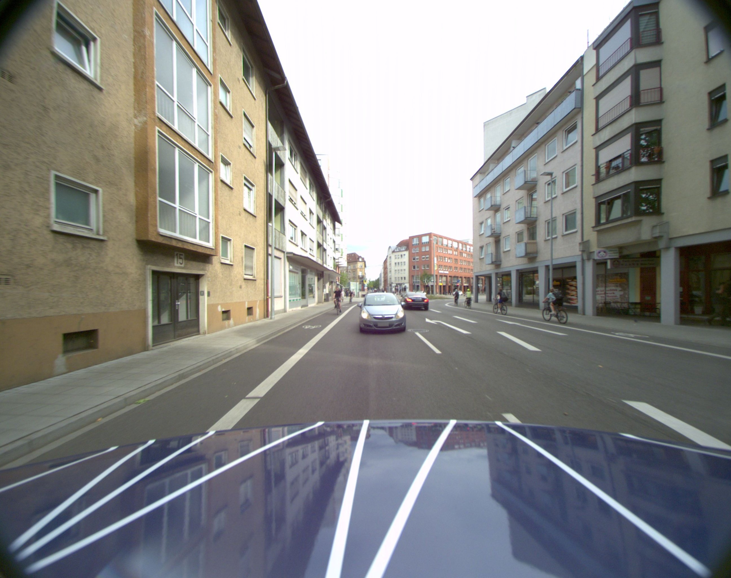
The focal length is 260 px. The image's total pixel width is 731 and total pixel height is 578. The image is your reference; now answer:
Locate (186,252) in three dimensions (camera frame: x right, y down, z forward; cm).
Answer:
(-495, -108, 704)

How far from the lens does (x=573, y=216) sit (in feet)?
54.3

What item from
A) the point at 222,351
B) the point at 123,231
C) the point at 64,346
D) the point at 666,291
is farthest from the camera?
the point at 666,291

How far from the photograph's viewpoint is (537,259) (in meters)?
20.0

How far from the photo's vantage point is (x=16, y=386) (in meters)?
3.85

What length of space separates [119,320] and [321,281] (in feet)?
80.2

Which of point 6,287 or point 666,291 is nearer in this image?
point 6,287

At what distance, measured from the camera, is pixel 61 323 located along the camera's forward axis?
174 inches

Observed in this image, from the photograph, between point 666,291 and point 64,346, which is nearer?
point 64,346

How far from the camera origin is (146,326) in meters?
6.04

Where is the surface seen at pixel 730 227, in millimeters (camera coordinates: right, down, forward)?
(13054, -2327, 9229)

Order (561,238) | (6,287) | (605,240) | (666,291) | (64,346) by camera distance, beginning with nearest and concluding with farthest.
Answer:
(6,287) < (64,346) < (666,291) < (605,240) < (561,238)

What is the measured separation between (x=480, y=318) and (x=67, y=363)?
16933mm

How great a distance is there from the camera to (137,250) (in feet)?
19.3

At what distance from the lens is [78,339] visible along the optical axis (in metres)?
4.67

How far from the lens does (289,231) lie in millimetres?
17860

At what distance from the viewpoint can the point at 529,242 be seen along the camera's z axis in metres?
19.8

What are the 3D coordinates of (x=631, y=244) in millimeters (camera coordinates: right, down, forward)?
(12385, -2203, 12005)

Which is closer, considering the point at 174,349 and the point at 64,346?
the point at 64,346

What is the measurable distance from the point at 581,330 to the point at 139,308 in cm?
1591

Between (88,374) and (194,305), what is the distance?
3376mm

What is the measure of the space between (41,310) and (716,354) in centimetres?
1551

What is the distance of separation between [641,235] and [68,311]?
1918 cm
